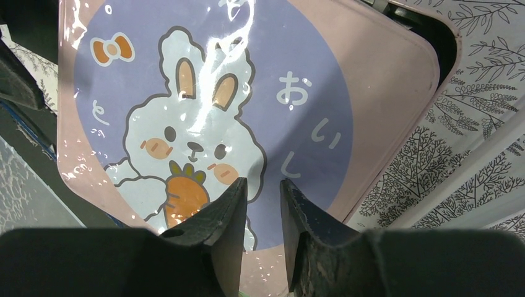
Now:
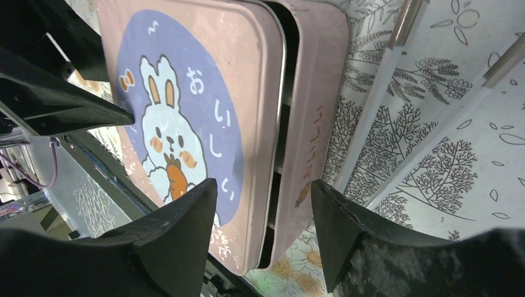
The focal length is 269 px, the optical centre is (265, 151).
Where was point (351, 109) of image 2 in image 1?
[440, 147]
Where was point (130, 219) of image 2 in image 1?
[62, 202]
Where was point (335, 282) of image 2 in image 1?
on the gripper
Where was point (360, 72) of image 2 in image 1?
[464, 116]
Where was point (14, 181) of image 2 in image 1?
out of view
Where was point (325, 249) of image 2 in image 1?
on the gripper
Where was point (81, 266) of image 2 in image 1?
on the gripper
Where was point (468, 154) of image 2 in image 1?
out of view
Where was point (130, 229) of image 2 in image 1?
on the gripper
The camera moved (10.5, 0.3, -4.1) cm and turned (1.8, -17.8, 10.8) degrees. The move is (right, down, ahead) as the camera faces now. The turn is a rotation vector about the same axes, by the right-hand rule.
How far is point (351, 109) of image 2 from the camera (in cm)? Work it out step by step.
In image 1: (440, 147)
Lens distortion: small
Without the rotation = (440, 147) rotated by (-1.8, 17.8, -10.8) degrees = (589, 103)
Parallax in x = 589 - 351 = 238 px
Pixels from centre = 589 - 265 = 324 px
Depth = (focal length · move right - pixels from centre · move ahead) / parallax = (269 · 10.5 - 324 · (-4.1)) / 238 = (2824.5 - (-1328.4)) / 238 = 4152.9 / 238 = 17.4 cm
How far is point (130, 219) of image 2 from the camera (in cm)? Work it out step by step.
In image 1: (62, 202)
Lens distortion: small
Without the rotation = (62, 202) rotated by (-1.8, 17.8, -10.8) degrees = (181, 227)
Parallax in x = 181 - 130 = 51 px
Pixels from centre = 181 - 265 = -84 px
Depth = (focal length · move right - pixels from centre · move ahead) / parallax = (269 · 10.5 - (-84) · (-4.1)) / 51 = (2824.5 - 344.4) / 51 = 2480.1 / 51 = 48.6 cm
